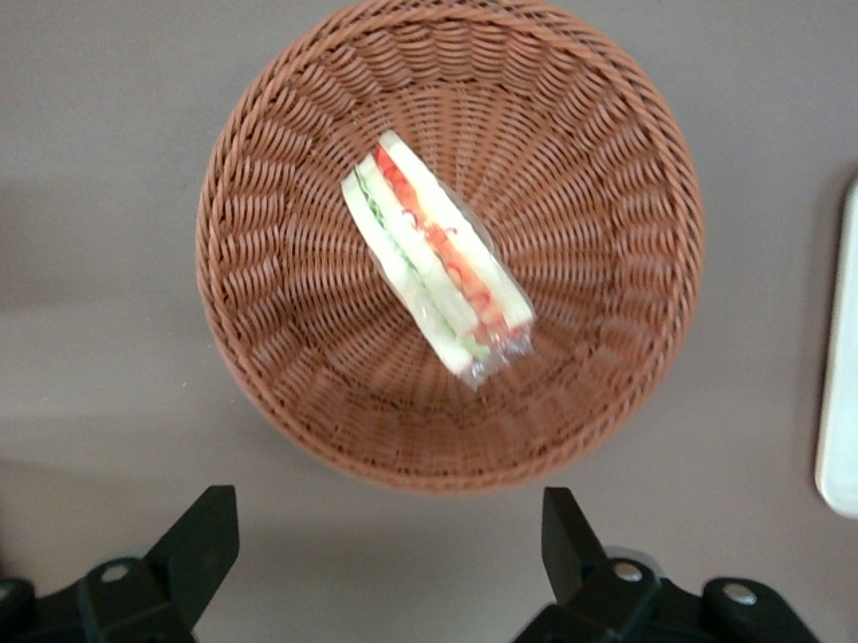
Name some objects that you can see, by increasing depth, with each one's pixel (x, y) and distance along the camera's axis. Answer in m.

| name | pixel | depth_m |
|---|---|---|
| wrapped sandwich | [476, 319] | 0.237 |
| brown wicker basket | [581, 174] | 0.328 |

